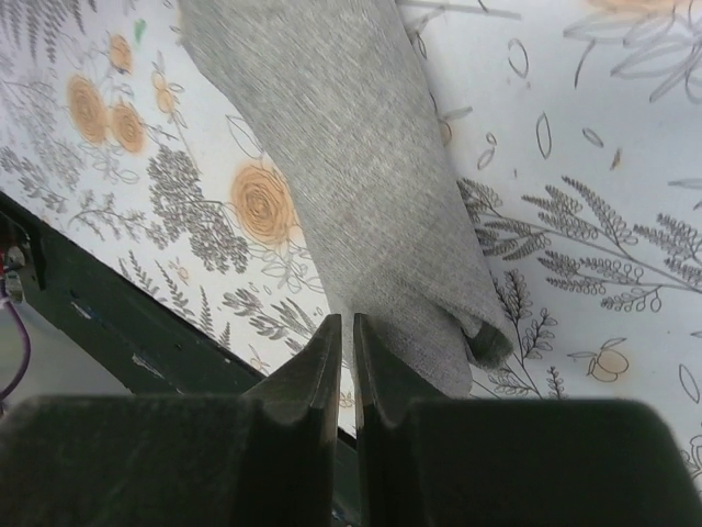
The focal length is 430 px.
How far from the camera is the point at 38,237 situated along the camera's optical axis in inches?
15.03

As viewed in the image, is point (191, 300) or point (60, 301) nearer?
point (191, 300)

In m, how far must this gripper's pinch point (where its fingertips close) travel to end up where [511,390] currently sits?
0.076

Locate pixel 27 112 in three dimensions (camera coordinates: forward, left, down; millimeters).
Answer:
(306, 232, -112)

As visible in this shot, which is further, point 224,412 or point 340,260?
point 340,260

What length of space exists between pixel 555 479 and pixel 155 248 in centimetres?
28.7

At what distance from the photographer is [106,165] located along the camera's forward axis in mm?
274

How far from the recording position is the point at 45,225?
36.4 cm

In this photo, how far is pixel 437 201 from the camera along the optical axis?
0.448ft

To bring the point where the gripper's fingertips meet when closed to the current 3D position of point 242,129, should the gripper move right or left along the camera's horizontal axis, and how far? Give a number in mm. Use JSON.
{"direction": "left", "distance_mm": 49}

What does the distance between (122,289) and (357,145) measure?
0.267 metres

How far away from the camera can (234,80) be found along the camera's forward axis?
5.82 inches

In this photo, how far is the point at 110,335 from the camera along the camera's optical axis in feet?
1.205

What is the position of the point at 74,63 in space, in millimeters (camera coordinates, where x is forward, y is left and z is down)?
(254, 165, -122)

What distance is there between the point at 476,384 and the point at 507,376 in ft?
0.048

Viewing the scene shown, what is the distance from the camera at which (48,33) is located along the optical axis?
256 millimetres

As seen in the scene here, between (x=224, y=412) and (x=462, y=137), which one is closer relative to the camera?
(x=224, y=412)

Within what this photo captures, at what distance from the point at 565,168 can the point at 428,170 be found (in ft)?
0.140

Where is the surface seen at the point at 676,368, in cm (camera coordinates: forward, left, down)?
(13.7, -10.4, 3.2)

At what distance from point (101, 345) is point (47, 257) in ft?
0.308

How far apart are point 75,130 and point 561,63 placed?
0.950 ft

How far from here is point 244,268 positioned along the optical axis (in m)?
0.236

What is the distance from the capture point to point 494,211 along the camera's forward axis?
150mm

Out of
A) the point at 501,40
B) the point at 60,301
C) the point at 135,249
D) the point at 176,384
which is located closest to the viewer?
the point at 501,40

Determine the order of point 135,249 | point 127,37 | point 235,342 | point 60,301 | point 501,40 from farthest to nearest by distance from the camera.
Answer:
point 60,301 > point 135,249 > point 235,342 > point 127,37 > point 501,40

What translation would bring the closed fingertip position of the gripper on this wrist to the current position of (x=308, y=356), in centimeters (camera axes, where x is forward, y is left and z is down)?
(-4.7, 0.9, 0.2)

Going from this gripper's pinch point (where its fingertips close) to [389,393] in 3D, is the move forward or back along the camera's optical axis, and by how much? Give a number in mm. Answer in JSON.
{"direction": "back", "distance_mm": 69}
